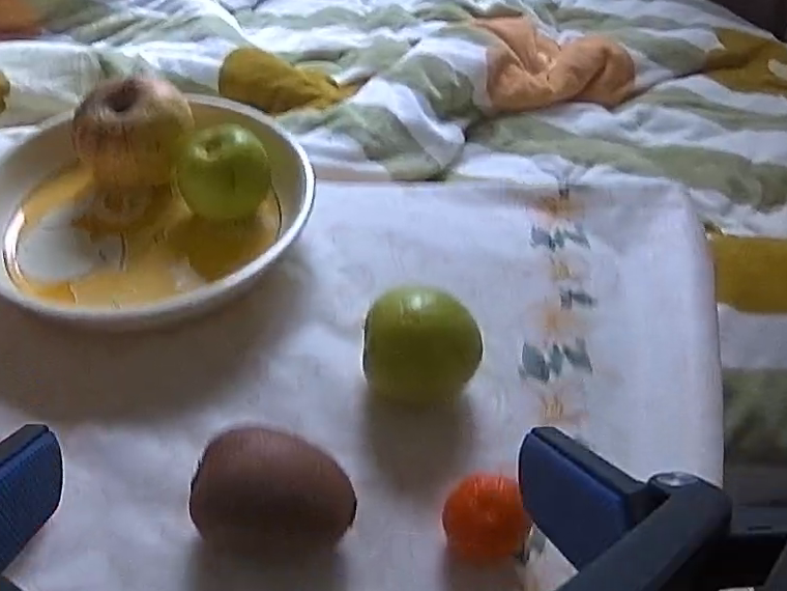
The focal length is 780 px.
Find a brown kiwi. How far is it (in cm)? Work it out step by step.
Position in the image: (272, 483)
Edge pixels: (190, 481), (356, 508)
Size in pixels = √((356 − 190)² + (508 − 481)²) = 168 px
Physical size ≈ 6.4 cm
Distance = focal length × physical size / size in pixels = 780 × 6.4 / 168 = 29.7 cm
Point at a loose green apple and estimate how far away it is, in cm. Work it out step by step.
Position in the image: (423, 343)
Edge pixels: (423, 285), (423, 407)
Size in pixels = 407 − 285 = 122 px
Physical size ≈ 5.4 cm
Distance = focal length × physical size / size in pixels = 780 × 5.4 / 122 = 34.5 cm
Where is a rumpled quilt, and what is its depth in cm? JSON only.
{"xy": [379, 20], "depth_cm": 105.4}
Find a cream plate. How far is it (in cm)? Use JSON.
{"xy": [27, 180], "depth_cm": 46.2}
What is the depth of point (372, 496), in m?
0.312
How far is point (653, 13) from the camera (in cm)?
109.0
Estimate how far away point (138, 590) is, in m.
0.281
